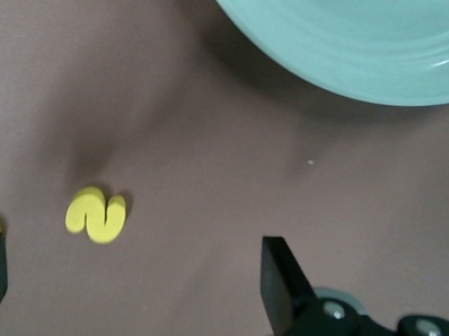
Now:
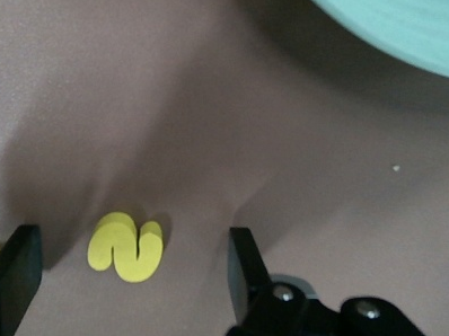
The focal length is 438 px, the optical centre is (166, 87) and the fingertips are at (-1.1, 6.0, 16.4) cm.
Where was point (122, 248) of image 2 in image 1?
[93, 215]
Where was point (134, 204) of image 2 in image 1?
[104, 181]
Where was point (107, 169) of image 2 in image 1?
[84, 152]
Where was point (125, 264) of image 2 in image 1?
[95, 228]
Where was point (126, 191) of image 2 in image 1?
[98, 169]
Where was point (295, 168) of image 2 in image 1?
[232, 156]
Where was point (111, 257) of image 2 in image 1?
[84, 222]
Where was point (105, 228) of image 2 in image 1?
[80, 199]
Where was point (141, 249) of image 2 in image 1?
[108, 216]
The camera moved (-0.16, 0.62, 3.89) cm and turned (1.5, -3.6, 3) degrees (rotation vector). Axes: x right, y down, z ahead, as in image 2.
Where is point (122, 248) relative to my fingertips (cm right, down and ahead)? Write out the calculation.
Match in image 1: (93, 215)
Lens distortion: small
Corrected for the turn = (93, 215) rotated by (-1.5, 3.6, -3) degrees = (128, 229)
Disparity in y = 229 - 248 = -19 px
Pixels from centre = 229 - 87 = 142 px
Depth = (focal length × move down - pixels from centre × move ahead) / disparity = (438 × 0.62 - 142 × 3.89) / (-19) = (271.56 - 552.38) / (-19) = -280.82 / (-19) = 14.8 cm
Right of the camera = (x - centre x) × depth / focal length = (122 - 166) × 14.8 / 438 = -1.5 cm
Down from the camera = (y - centre y) × depth / focal length = (248 - 87) × 14.8 / 438 = 5.4 cm
Offset = (right, down, depth) - fingertips = (-1.5, 5.4, 14.8) - (-1.1, 6.0, 16.4) = (-0.4, -0.6, -1.6) cm
Would closing now pinch that exact spot? yes
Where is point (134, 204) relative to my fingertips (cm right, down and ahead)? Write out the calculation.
Match in image 1: (104, 181)
Lens distortion: small
Corrected for the turn = (104, 181) rotated by (-1.5, 3.6, -3) degrees = (137, 195)
Disparity in y = 195 - 204 = -9 px, too small to triangulate
Depth ≈ 15.2 cm
Right of the camera = (x - centre x) × depth / focal length = (134 - 166) × 15.2 / 438 = -1.1 cm
Down from the camera = (y - centre y) × depth / focal length = (204 - 87) × 15.2 / 438 = 4.1 cm
Offset = (right, down, depth) - fingertips = (-1.1, 4.1, 15.2) - (-1.1, 6.0, 16.4) = (0.0, -1.9, -1.2) cm
Would closing now pinch that exact spot? no
